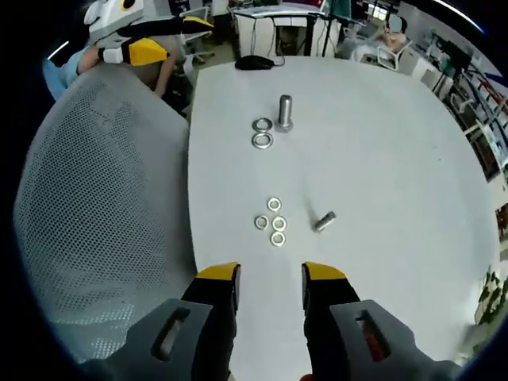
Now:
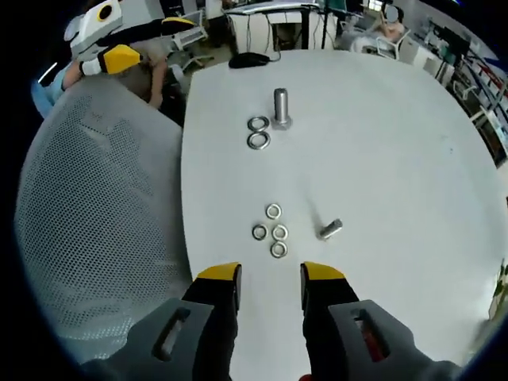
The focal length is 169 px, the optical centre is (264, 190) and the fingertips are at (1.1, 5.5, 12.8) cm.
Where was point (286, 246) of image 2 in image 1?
[284, 236]
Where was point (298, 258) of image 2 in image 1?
[294, 248]
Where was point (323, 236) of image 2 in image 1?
[317, 228]
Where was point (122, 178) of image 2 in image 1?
[128, 166]
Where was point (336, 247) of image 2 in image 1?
[330, 238]
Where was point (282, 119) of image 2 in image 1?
[285, 123]
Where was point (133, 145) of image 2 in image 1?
[140, 135]
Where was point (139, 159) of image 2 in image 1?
[145, 149]
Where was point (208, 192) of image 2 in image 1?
[213, 185]
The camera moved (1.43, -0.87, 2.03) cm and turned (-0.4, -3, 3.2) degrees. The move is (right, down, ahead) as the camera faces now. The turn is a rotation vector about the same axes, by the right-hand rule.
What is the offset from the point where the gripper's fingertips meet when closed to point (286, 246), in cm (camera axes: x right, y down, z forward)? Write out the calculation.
Same point in image 1: (284, 236)
Lens distortion: too large to triangulate
Depth by eye ≈ 18.4 cm
Right of the camera ≈ 2.5 cm
Down from the camera ≈ 6.4 cm
Offset = (right, down, depth) − fingertips = (2.5, 6.4, 18.4) − (1.1, 5.5, 12.8) = (1.4, 0.9, 5.6) cm
Is that point where the fingertips would close? no
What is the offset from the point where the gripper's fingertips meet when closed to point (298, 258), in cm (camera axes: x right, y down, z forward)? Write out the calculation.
Same point in image 1: (294, 248)
Lens distortion: too large to triangulate
Depth by eye ≈ 17.7 cm
Right of the camera ≈ 3.8 cm
Down from the camera ≈ 7.7 cm
Offset = (right, down, depth) − fingertips = (3.8, 7.7, 17.7) − (1.1, 5.5, 12.8) = (2.7, 2.2, 4.9) cm
Is that point where the fingertips would close? no
